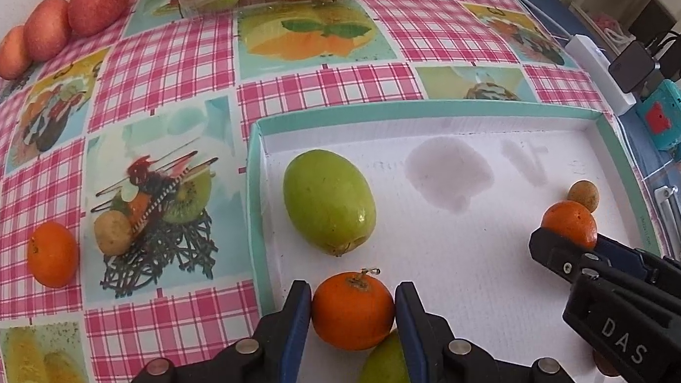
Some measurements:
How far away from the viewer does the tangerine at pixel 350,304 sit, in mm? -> 109
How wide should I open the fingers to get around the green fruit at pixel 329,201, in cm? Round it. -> 4
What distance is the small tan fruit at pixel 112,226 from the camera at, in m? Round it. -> 0.12
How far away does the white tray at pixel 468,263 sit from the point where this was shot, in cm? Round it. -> 16
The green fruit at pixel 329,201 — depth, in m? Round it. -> 0.12
